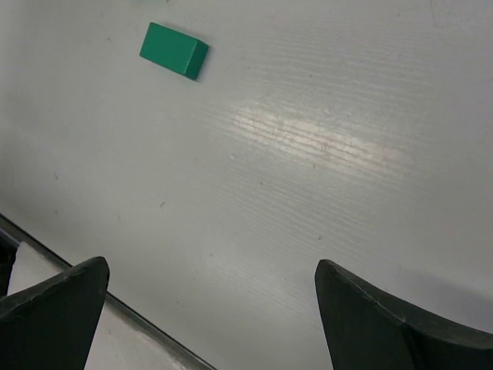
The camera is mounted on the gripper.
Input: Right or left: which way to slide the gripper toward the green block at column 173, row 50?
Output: For the green block at column 173, row 50, it's left.
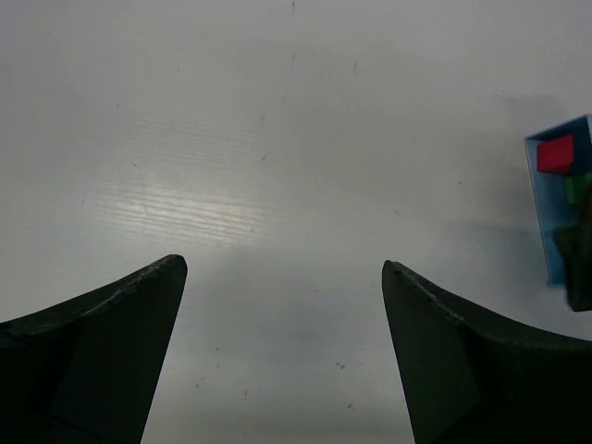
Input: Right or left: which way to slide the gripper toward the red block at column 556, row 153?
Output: For the red block at column 556, row 153, it's right.
